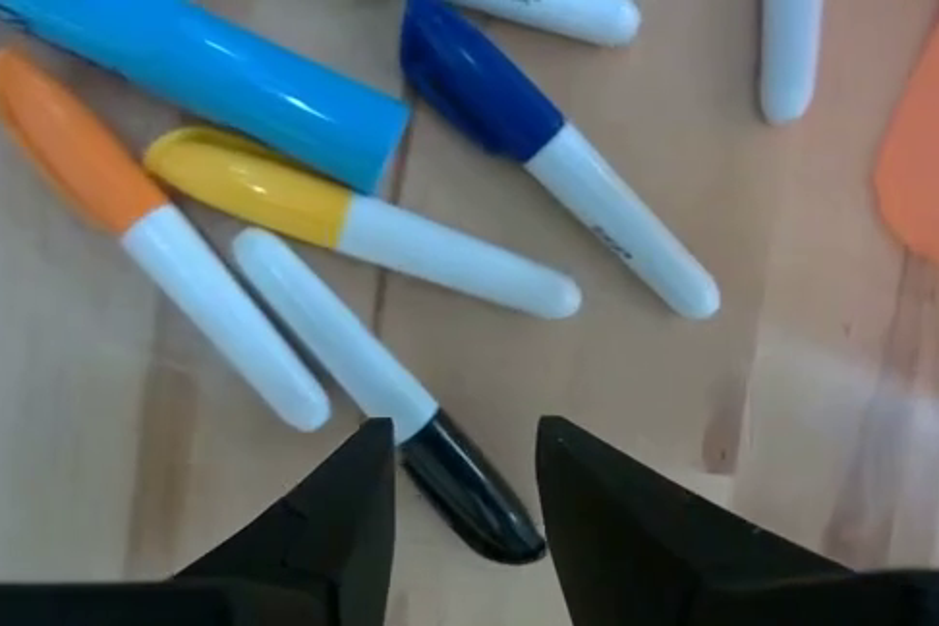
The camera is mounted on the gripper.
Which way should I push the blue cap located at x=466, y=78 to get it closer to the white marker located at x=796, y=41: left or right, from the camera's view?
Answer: right
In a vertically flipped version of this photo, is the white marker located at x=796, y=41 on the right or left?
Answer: right
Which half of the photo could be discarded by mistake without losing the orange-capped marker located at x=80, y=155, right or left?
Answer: right
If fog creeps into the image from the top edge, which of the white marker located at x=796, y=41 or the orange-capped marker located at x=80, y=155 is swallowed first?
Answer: the white marker
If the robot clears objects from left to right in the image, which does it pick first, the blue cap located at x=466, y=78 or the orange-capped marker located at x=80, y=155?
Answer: the orange-capped marker
